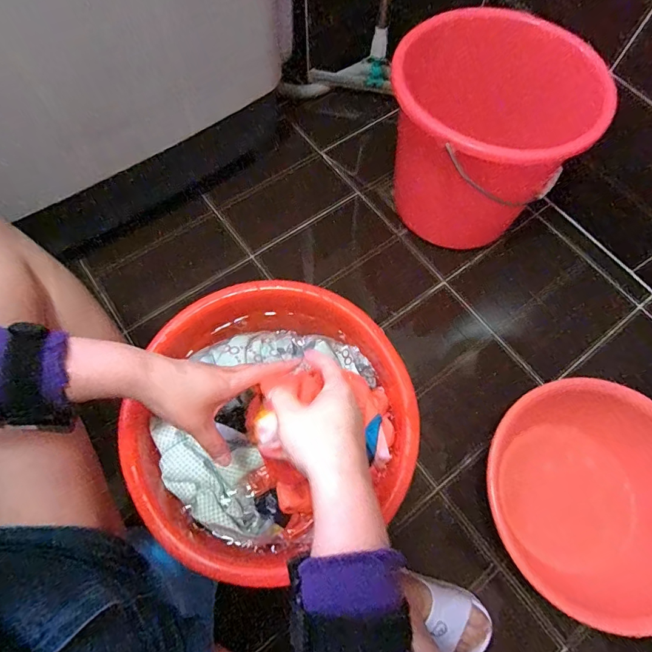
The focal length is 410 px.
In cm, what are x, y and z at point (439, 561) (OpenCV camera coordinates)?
(19.5, 40.5, 68.9)

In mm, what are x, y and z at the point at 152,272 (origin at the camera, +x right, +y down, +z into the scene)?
(-402, -124, 959)

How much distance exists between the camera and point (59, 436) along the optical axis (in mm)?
438

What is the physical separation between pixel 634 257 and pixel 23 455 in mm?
1110

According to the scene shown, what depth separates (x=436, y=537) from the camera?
0.703 meters

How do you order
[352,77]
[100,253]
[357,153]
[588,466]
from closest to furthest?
[588,466] < [100,253] < [352,77] < [357,153]

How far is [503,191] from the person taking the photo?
687 millimetres

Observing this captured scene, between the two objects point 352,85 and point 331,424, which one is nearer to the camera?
point 331,424

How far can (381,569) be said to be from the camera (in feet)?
0.774

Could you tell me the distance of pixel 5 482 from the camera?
39.2 cm

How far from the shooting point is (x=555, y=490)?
73.1 cm

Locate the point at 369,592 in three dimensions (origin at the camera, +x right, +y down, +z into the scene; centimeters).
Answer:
(2.5, 15.2, 22.9)

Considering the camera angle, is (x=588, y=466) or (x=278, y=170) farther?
(x=278, y=170)

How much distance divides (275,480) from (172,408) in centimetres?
17.7

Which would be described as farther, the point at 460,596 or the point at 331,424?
the point at 460,596

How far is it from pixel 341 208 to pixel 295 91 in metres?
0.366

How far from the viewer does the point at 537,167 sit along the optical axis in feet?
2.083

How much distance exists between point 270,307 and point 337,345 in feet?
0.355

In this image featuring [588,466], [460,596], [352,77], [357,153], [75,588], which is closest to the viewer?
[75,588]

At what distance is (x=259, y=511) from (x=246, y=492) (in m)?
0.027

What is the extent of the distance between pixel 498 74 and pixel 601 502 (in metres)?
0.765

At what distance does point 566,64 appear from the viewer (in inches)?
26.50

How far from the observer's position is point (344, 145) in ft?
3.850
